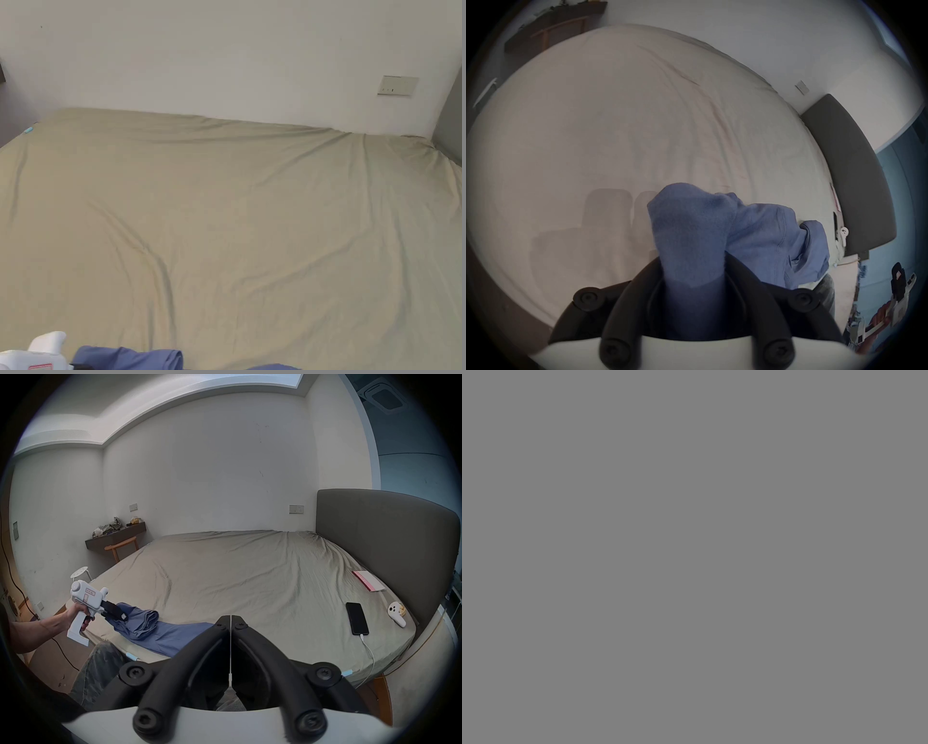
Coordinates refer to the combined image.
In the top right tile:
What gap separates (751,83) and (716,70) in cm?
29.6

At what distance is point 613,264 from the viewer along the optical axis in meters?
0.100

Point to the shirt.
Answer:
(690, 230)

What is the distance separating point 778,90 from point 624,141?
152.4 cm

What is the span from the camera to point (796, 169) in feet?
1.149

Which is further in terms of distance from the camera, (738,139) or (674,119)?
(738,139)

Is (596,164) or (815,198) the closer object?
(596,164)

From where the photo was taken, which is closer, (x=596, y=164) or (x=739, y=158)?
(x=596, y=164)

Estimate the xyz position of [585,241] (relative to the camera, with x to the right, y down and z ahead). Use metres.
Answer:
(-0.108, 0.053, 0.096)

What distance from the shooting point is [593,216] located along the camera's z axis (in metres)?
0.107

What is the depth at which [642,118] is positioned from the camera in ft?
0.550

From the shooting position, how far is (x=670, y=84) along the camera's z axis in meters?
0.226

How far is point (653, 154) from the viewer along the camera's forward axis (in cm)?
15.9

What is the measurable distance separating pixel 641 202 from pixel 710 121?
18.4 centimetres

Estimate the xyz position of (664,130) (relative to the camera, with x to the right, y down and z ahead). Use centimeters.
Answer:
(-4.6, -7.6, 17.6)

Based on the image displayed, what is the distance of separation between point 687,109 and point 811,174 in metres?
0.547

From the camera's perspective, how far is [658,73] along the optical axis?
0.227m

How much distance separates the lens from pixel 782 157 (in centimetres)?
32.0
